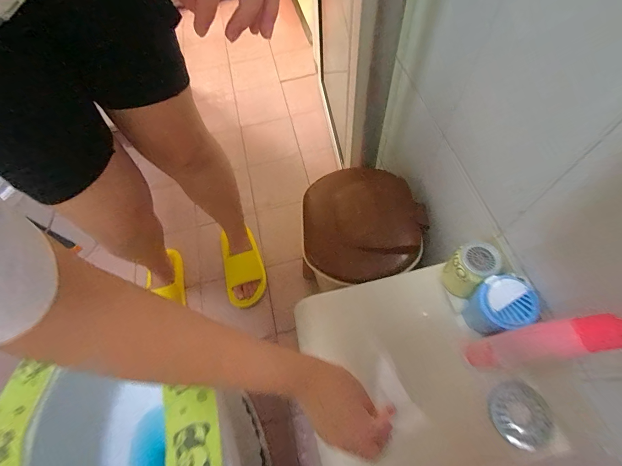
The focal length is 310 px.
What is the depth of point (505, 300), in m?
0.43
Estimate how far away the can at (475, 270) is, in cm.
48.7
